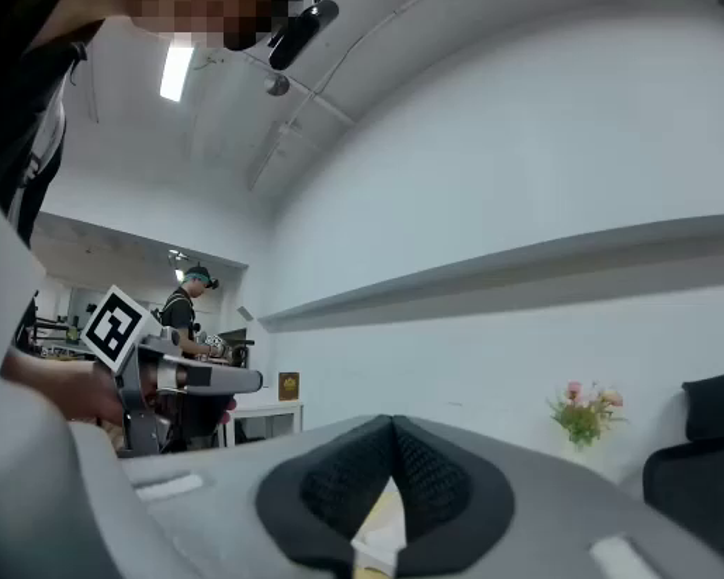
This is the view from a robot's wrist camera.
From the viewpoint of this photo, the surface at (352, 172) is 152.9 centimeters away.
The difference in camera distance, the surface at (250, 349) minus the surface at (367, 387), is 105.5 centimeters.
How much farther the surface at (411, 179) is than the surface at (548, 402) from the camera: 54.3 centimeters.
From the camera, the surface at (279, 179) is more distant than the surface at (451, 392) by 186.8 centimeters.
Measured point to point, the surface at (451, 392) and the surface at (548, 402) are 37.1 centimeters apart.
